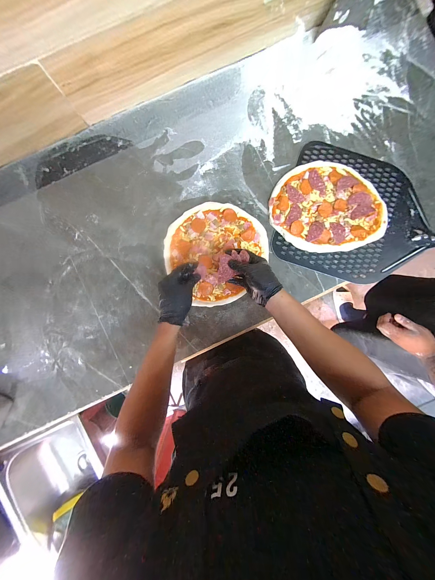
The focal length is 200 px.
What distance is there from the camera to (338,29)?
53.4 cm

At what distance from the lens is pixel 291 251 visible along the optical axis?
0.552 metres

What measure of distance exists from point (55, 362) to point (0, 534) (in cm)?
58.1

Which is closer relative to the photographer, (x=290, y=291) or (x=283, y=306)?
(x=283, y=306)

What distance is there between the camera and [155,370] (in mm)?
386

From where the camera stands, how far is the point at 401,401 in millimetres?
324

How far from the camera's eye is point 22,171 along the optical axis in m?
0.561

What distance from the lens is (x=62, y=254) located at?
0.557 m

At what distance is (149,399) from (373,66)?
1.034 meters

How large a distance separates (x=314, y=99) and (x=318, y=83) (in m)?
0.040

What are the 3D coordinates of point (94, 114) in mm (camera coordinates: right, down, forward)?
(-335, -478, 540)

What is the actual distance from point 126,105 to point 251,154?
14.80 inches

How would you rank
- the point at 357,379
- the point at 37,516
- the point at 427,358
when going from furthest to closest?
the point at 37,516
the point at 427,358
the point at 357,379

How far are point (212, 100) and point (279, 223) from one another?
402 millimetres

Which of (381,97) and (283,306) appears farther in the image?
(381,97)

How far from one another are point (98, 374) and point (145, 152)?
63.2 cm

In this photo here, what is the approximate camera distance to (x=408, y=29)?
563 millimetres

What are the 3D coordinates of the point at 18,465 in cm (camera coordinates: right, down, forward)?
(-67.8, 59.7, 67.4)

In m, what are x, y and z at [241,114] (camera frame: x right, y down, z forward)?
(0.069, -0.496, 0.560)

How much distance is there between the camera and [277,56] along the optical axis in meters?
0.562

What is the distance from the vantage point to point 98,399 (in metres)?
0.547

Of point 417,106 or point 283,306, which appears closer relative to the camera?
point 283,306

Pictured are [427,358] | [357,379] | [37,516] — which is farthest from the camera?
[37,516]
